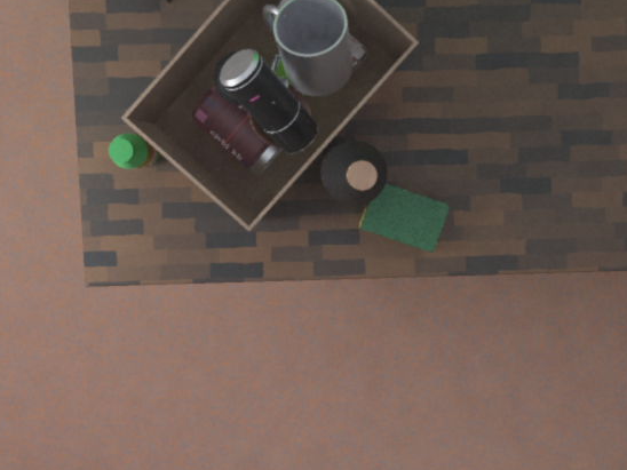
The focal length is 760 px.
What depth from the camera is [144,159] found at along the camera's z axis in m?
0.988

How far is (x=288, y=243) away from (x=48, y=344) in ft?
2.925

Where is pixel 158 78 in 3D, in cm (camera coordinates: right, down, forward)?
(-18.1, -18.3, 88.7)

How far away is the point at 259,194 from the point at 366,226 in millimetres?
158

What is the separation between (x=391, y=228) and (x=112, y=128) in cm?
41.3

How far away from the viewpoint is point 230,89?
84.3 cm

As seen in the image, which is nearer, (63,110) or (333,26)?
(333,26)

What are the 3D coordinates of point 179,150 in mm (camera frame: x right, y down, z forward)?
(-180, -113, 1016)

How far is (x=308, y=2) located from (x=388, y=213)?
1.007 feet

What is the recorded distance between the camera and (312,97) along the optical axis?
1.056 metres

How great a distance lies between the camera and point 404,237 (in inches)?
41.46

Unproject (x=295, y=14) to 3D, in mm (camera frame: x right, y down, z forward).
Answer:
(-21, -268, 917)

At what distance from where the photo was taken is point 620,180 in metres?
1.074

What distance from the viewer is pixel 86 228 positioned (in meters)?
1.075

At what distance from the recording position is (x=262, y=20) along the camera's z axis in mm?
1045

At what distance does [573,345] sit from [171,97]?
45.62 inches

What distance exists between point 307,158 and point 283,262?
15.2 cm

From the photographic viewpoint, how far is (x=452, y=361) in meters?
1.739

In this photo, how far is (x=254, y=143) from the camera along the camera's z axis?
0.984 metres
